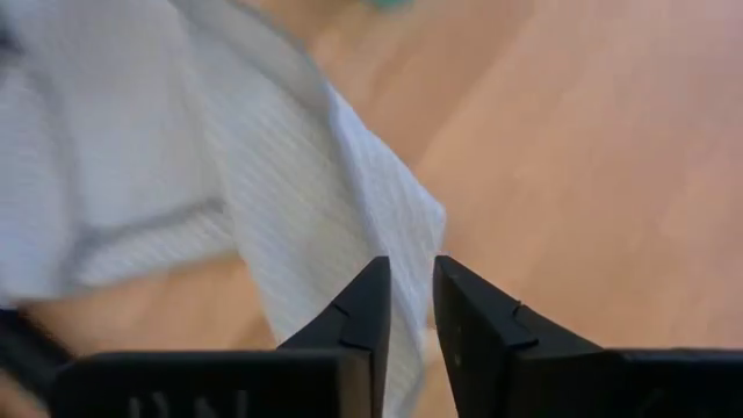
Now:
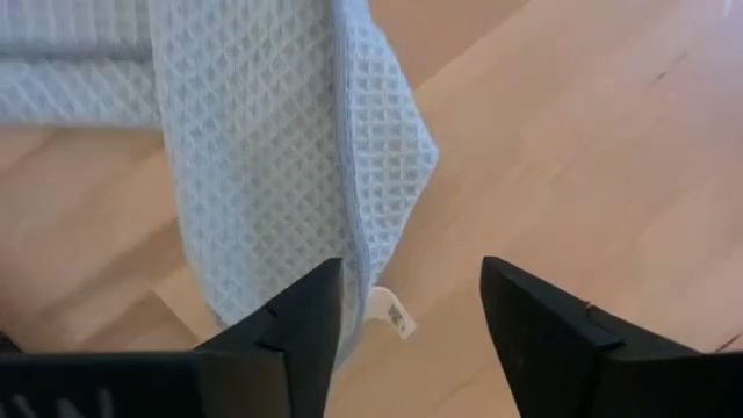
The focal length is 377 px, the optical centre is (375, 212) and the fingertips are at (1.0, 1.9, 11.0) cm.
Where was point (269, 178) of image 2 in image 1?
[320, 265]
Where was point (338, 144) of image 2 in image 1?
[364, 228]
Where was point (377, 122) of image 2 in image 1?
[390, 205]
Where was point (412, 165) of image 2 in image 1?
[426, 229]
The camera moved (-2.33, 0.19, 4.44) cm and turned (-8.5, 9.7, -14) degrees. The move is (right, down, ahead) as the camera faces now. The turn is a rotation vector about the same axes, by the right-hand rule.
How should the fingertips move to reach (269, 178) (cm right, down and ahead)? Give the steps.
In image 1: (320, 265)
Lens distortion: small
With the camera's turn undone = (320, 265) rotated by (8.5, -9.7, 14) degrees = (249, 187)
Parallax in x = 249 - 269 = -20 px
Pixels from centre = 249 - 375 = -126 px
Depth = (focal length * move right - pixels from centre * move ahead) / parallax = (377 * (-2.33) - (-126) * 4.44) / (-20) = (-878.41 - (-559.44)) / (-20) = -318.97 / (-20) = 15.9 cm
Right of the camera = (x - centre x) * depth / focal length = (269 - 375) * 15.9 / 377 = -4.5 cm
Down from the camera = (y - centre y) * depth / focal length = (178 - 212) * 15.9 / 377 = -1.4 cm
Offset = (right, down, depth) - fingertips = (-4.5, -1.4, 15.9) - (1.0, 1.9, 11.0) = (-5.5, -3.3, 4.9) cm
Between the fingers? no
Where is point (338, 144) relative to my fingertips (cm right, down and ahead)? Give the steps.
In image 1: (364, 228)
Lens distortion: small
With the camera's turn undone = (364, 228) rotated by (8.5, -9.7, 14) degrees = (303, 161)
Parallax in x = 303 - 338 = -35 px
Pixels from centre = 303 - 375 = -72 px
Depth = (focal length * move right - pixels from centre * move ahead) / parallax = (377 * (-2.33) - (-72) * 4.44) / (-35) = (-878.41 - (-319.68)) / (-35) = -558.73 / (-35) = 16.0 cm
Right of the camera = (x - centre x) * depth / focal length = (338 - 375) * 16.0 / 377 = -1.6 cm
Down from the camera = (y - centre y) * depth / focal length = (144 - 212) * 16.0 / 377 = -2.9 cm
Offset = (right, down, depth) - fingertips = (-1.6, -2.9, 16.0) - (1.0, 1.9, 11.0) = (-2.6, -4.8, 5.0) cm
Between the fingers? no
